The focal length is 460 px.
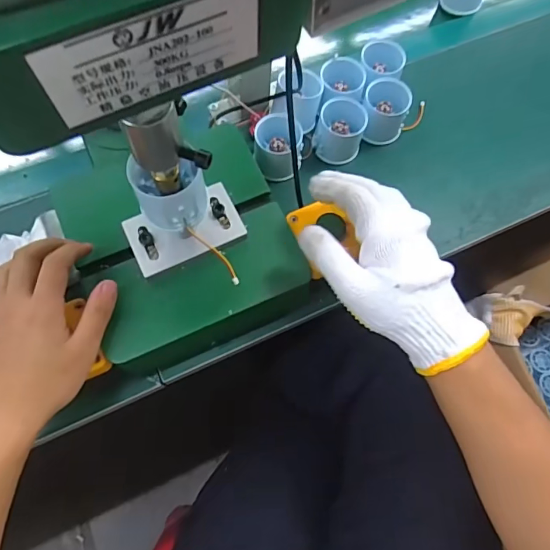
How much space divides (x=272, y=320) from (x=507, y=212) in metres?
0.30

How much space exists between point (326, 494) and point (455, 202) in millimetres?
355

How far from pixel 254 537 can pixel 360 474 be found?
168 millimetres

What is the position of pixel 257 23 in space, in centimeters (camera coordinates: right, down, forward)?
(-0.6, -9.1, 16.5)

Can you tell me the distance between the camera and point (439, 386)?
1.152 feet

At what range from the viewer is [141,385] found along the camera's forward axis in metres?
0.44

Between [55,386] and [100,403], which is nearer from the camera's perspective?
[55,386]

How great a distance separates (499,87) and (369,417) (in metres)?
0.45

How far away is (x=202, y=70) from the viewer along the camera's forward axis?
0.17m

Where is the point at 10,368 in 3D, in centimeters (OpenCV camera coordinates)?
(-19.7, 6.9, 34.0)

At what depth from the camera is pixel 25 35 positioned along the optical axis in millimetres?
132

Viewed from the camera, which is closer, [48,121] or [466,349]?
[48,121]

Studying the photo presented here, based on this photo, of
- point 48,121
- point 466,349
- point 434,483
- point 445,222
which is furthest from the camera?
point 445,222

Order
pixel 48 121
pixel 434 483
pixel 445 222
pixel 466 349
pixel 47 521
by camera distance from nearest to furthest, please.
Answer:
pixel 48 121
pixel 466 349
pixel 434 483
pixel 445 222
pixel 47 521

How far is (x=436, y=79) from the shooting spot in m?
0.57

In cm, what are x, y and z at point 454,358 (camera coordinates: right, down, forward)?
(13.1, 6.1, 33.3)

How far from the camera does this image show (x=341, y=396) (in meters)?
0.47

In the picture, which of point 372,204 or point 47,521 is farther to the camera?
point 47,521

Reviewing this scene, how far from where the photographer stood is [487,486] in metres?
0.36

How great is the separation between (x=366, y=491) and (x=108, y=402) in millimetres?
261

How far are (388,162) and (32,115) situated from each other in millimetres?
453

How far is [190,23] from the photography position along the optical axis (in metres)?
0.15

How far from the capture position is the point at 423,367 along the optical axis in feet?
1.14
